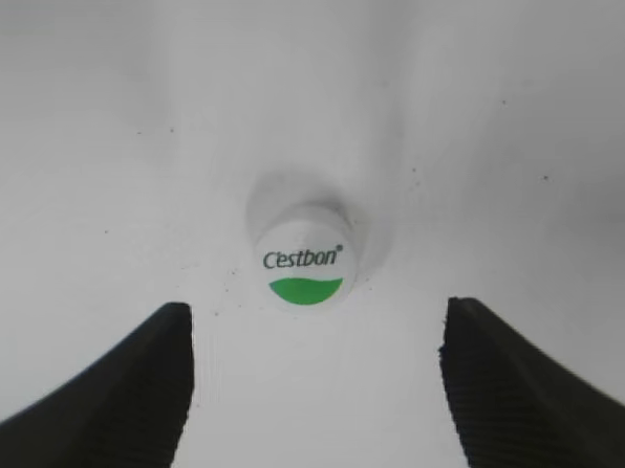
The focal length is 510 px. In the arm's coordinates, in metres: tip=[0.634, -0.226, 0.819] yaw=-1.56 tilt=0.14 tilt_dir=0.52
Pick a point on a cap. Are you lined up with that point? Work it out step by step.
Cap: at (303, 265)
Where the gripper would land: (323, 311)
Error right in the image ≈ -0.005 m
Error up in the image ≈ 0.013 m
Image right, in the arm's axes = (cos(yaw), sin(yaw)) = (cos(-1.56), sin(-1.56)) = (0.011, -1.000)
Image up, in the arm's axes = (-sin(yaw), cos(yaw)) = (1.000, 0.011)
Move = error right · image right + error up · image up = -0.005 · (0.011, -1.000) + 0.013 · (1.000, 0.011) = (0.013, 0.005) m
Target = tip + move = (0.634, -0.226) + (0.013, 0.005) = (0.647, -0.221) m
Distance to move = √(0.013² + 0.005²) = 0.014 m
Lined up (within 0.02 m)? 0.014 < 0.02, so yes
